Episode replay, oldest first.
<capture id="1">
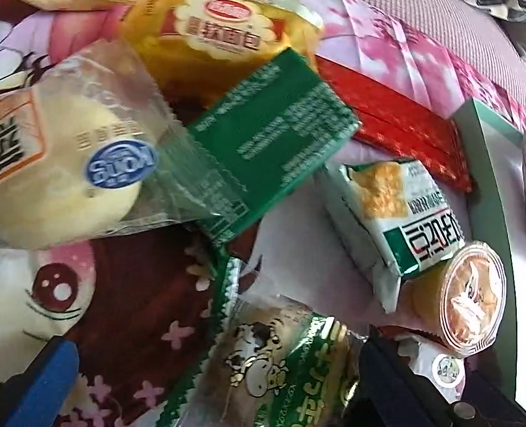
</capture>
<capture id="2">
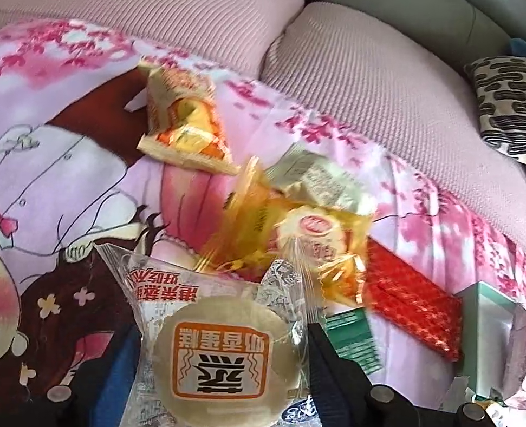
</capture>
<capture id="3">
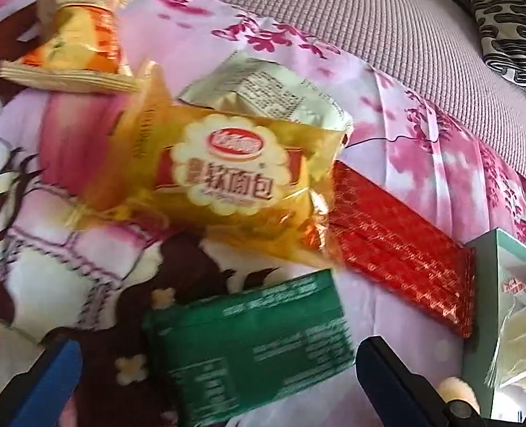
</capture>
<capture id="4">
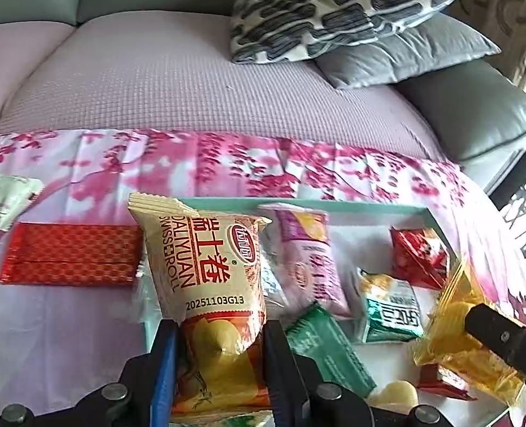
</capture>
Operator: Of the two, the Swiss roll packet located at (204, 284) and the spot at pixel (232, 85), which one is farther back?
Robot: spot at pixel (232, 85)
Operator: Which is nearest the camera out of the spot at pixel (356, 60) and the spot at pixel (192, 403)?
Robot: spot at pixel (192, 403)
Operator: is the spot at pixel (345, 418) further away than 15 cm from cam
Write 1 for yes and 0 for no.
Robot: 0
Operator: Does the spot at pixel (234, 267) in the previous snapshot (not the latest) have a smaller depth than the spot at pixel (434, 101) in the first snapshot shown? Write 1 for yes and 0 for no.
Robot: 1
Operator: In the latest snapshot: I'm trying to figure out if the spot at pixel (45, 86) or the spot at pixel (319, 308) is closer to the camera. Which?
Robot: spot at pixel (319, 308)
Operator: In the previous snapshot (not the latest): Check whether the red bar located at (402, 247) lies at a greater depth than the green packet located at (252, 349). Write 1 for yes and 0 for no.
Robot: 1
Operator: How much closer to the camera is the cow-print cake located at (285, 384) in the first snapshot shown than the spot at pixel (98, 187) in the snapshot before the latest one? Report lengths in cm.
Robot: 2.5
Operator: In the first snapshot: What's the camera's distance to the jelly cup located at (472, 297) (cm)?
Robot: 11.8
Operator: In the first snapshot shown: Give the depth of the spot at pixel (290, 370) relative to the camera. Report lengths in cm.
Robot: 9.6
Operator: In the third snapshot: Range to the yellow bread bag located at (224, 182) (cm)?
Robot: 11.2
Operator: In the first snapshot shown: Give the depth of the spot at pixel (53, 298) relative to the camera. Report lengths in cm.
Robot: 10.0
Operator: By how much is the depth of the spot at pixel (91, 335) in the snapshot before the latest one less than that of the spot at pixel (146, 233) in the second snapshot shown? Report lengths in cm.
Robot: 7.7
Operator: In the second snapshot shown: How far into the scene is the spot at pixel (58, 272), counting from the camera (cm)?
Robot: 15.4
